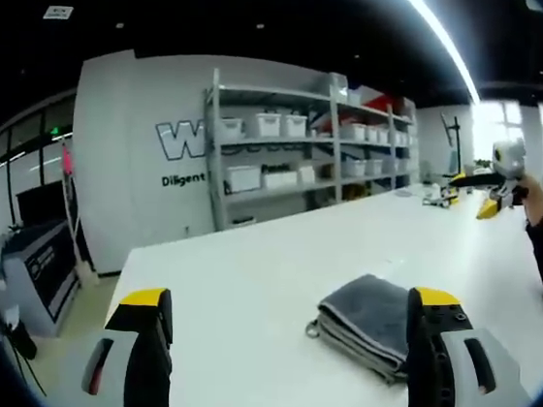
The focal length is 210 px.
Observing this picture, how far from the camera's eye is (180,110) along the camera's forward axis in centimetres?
214.1

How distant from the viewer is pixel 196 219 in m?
2.458

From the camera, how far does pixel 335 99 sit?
243.2cm

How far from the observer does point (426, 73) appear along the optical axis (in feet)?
8.797

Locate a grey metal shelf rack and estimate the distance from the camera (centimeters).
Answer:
(293, 148), 295.0 centimeters

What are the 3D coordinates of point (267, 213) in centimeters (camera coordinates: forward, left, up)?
(289.2, 6.2, -14.3)

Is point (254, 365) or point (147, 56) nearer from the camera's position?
point (254, 365)

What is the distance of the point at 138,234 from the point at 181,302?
7.275 ft

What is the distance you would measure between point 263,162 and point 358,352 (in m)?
2.656

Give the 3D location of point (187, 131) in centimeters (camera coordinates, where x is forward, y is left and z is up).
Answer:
(222.1, 102.0, 85.8)

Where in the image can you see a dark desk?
[36,265]

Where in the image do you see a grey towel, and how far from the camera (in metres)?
[366, 323], 0.242 metres

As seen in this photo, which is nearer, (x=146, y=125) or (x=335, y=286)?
(x=335, y=286)

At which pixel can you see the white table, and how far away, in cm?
(264, 279), 49.2 cm

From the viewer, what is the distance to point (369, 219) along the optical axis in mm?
856

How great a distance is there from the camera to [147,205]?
6.959 ft

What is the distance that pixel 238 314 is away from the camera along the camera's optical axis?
14.36 inches

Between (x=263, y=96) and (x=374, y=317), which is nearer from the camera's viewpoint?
(x=374, y=317)

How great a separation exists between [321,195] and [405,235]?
2.726 meters

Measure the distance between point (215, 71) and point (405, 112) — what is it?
15.056ft

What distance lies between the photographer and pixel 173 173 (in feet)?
7.284
